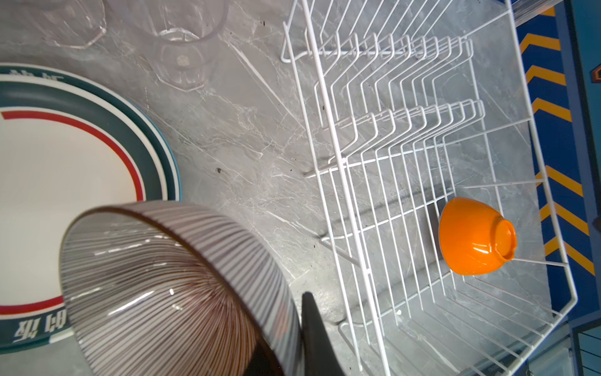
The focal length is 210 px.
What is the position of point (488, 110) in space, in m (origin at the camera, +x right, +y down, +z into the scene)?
(0.423, -0.149, 0.454)

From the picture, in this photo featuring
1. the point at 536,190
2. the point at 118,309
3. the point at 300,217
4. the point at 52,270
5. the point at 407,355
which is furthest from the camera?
the point at 536,190

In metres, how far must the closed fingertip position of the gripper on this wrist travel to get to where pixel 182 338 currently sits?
0.071

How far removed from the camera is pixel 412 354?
1.062 feet

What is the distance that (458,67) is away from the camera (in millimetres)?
426

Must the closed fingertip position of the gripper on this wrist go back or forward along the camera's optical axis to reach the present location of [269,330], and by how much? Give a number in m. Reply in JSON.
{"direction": "back", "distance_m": 0.034}

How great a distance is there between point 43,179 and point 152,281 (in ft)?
0.473

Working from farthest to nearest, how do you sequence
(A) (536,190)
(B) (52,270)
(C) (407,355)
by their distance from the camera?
(A) (536,190) > (C) (407,355) > (B) (52,270)

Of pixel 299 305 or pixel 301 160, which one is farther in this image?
pixel 301 160

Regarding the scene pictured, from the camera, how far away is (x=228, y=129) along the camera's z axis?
24.9cm

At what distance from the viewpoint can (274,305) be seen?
69 millimetres

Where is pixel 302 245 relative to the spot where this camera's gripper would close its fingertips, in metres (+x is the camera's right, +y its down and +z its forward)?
(0.013, 0.022, 0.177)

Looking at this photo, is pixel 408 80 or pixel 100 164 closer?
pixel 100 164

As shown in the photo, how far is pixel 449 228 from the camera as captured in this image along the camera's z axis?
32.2cm

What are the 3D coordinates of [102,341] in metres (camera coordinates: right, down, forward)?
(-0.095, 0.073, 0.104)

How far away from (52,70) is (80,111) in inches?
1.33

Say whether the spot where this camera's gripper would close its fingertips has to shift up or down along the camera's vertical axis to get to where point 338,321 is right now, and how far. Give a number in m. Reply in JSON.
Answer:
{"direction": "down", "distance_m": 0.122}

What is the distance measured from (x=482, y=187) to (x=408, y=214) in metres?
0.214

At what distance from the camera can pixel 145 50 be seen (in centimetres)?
22.3

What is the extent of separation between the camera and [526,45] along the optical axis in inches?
22.05

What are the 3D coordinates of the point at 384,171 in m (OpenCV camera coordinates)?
(0.144, -0.019, 0.332)

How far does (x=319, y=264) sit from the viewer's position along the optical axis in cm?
27.8

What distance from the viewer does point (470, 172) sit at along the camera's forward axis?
0.413 m

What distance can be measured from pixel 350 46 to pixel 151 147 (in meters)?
0.307

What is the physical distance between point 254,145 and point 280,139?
36 mm

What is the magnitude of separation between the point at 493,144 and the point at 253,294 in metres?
0.598

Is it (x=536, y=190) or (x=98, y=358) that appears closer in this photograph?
(x=98, y=358)
